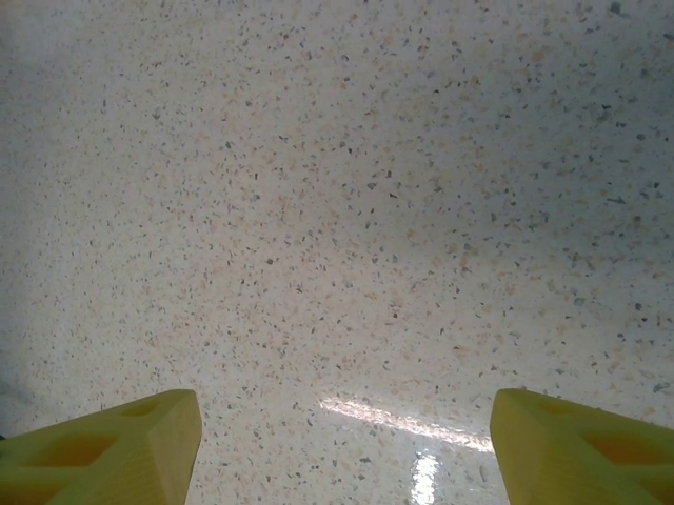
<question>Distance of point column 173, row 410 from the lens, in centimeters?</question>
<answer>Roughly 8 cm from the viewpoint.</answer>
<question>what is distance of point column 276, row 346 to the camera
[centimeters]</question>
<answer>Depth: 22 cm.</answer>
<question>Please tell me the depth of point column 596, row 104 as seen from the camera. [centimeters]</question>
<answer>Its depth is about 15 cm.</answer>
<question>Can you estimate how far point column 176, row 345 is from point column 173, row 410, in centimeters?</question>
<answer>20 cm</answer>
